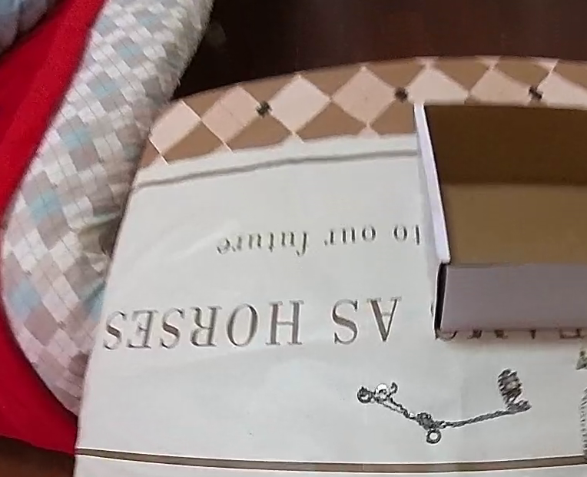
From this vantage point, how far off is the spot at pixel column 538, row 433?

0.216 metres

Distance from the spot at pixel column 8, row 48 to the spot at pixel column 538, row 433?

0.850 metres

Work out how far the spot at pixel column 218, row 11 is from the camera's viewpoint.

1.621 metres

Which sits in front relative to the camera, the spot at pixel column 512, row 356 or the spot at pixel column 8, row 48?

the spot at pixel column 512, row 356

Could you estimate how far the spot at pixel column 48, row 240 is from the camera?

0.381 metres

